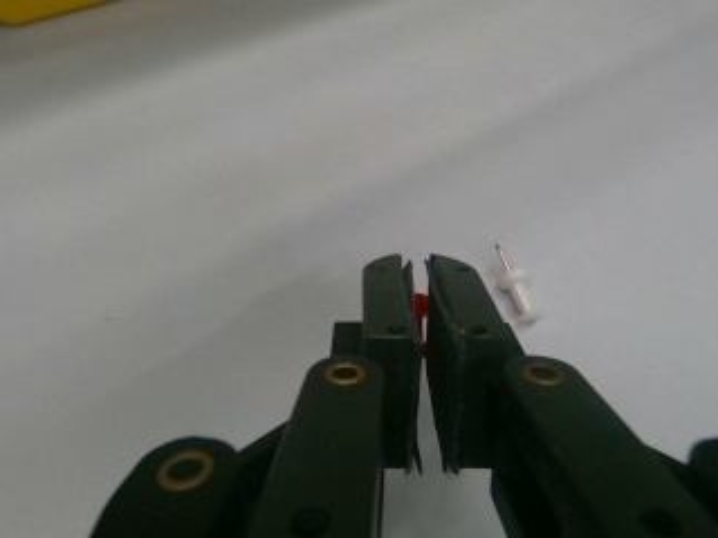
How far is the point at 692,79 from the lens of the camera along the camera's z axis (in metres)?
0.179

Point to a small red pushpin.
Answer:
[422, 310]

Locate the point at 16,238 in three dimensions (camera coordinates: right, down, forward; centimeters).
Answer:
(-8.8, -0.8, 12.5)

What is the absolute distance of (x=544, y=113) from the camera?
0.537 ft

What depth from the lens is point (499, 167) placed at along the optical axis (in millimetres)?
150

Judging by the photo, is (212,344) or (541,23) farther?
(541,23)

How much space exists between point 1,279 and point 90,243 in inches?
0.85

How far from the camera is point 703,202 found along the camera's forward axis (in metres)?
0.149

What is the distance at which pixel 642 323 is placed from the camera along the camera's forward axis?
0.127m

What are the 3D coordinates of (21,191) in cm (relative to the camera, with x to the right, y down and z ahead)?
(-9.2, -2.1, 13.3)

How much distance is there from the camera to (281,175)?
0.142 m

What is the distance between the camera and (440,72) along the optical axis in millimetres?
171

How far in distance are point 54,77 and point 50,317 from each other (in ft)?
0.286

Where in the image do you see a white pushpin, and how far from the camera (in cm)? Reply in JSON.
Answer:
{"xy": [514, 290], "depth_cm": 12.8}

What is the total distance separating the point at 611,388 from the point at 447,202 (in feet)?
0.214

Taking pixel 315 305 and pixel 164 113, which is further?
pixel 164 113

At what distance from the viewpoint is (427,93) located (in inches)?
6.48

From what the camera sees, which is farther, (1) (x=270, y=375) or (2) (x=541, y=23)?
(2) (x=541, y=23)
